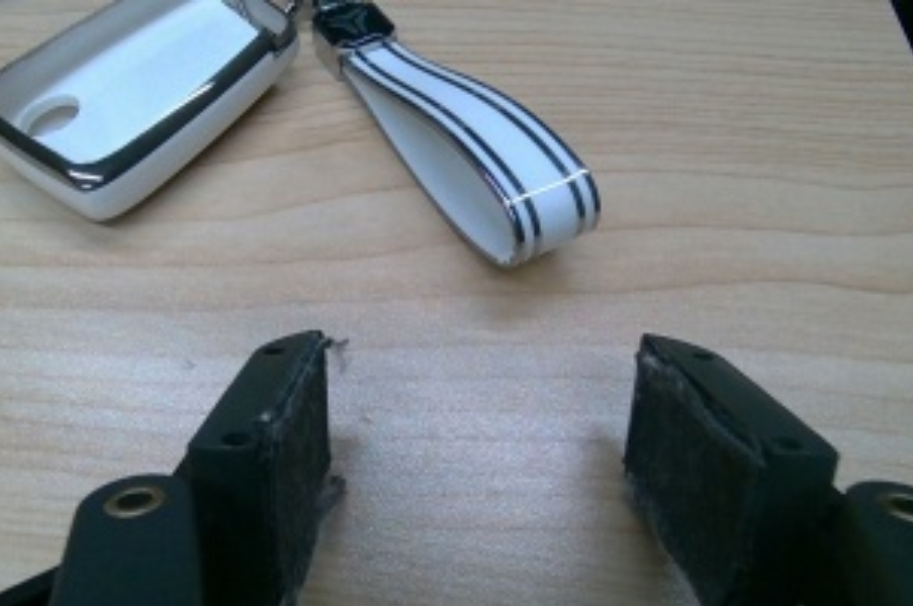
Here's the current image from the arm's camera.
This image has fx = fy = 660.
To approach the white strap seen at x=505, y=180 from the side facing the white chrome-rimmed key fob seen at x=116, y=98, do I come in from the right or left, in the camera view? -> left
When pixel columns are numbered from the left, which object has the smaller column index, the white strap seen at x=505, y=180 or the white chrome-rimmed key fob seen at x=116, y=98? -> the white chrome-rimmed key fob
